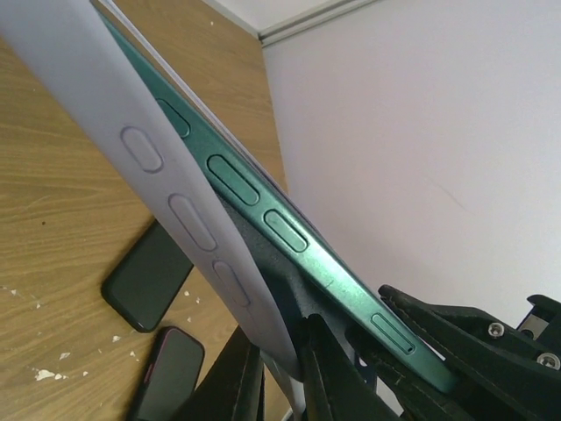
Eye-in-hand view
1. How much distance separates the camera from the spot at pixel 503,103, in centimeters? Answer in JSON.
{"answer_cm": 59.9}
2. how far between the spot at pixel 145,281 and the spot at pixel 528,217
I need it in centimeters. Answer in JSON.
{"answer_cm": 63.4}
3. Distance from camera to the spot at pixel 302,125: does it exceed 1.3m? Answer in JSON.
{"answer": false}
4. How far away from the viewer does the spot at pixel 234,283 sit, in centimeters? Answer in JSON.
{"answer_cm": 6.6}
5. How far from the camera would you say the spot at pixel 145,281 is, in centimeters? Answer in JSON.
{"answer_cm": 35.8}
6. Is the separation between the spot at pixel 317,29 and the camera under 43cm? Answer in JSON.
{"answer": false}
